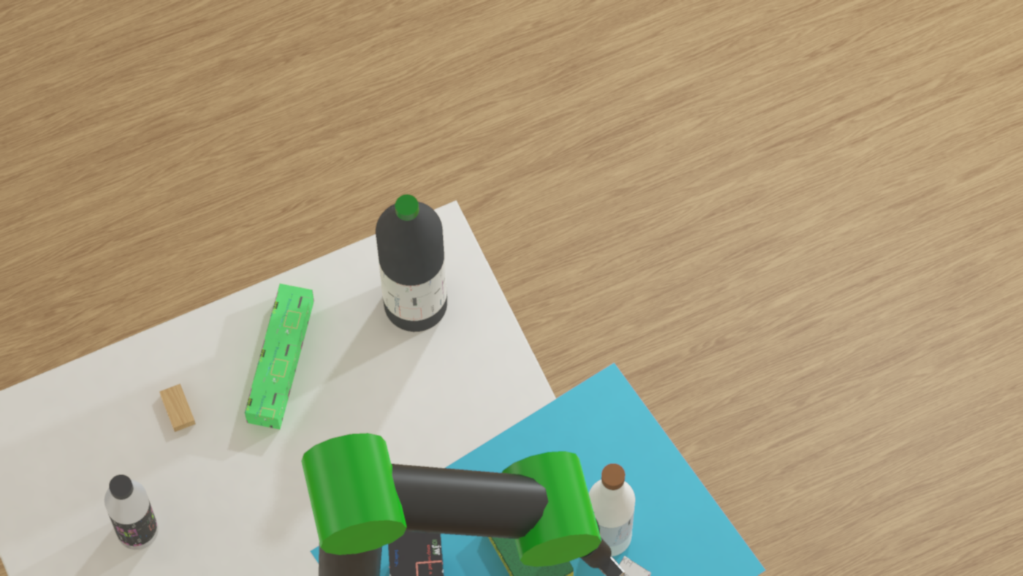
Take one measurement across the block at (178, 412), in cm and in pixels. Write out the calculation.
Real size ~ 6.0 cm
Edges: (169, 388), (185, 428)
Size in the image = sqrt((185 - 169)**2 + (428 - 388)**2) = 43 px
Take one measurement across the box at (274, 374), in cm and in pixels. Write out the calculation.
Real size ~ 20.1 cm
Edges: (261, 425), (298, 286)
Size in the image = sqrt((298 - 261)**2 + (425 - 286)**2) = 144 px
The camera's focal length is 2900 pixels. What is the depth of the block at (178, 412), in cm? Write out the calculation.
Depth = focal length * real size / size in the image = 2900 * 6.0 / 43 = 404.7 cm
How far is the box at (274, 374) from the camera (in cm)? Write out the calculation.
Depth = focal length * real size / size in the image = 2900 * 20.1 / 144 = 404.8 cm
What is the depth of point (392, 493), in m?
3.016
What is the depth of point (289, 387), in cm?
390.8
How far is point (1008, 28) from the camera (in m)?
4.897
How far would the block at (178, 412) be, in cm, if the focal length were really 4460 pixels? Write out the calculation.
Depth = focal length * real size / size in the image = 4460 * 6.0 / 43 = 622.3 cm
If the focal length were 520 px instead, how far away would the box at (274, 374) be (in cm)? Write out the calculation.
Depth = focal length * real size / size in the image = 520 * 20.1 / 144 = 72.6 cm
